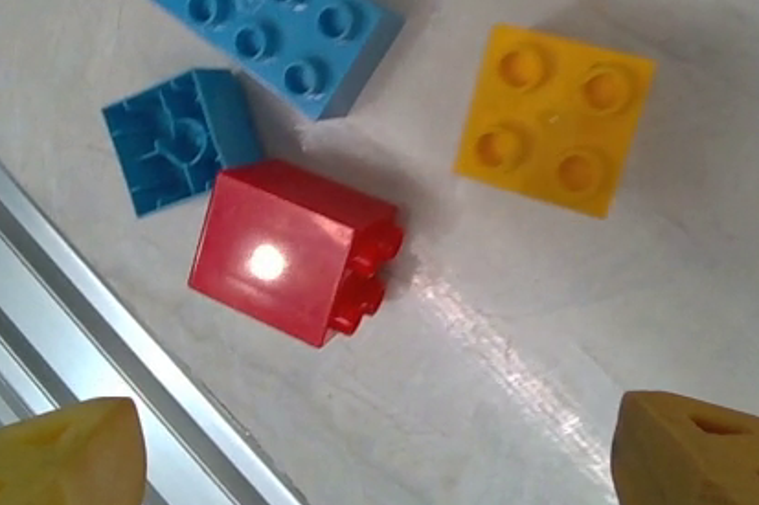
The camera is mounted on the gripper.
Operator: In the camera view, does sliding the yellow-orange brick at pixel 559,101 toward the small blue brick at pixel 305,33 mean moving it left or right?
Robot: left
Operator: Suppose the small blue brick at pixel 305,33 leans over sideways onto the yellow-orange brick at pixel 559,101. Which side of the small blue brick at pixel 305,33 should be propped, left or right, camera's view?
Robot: right
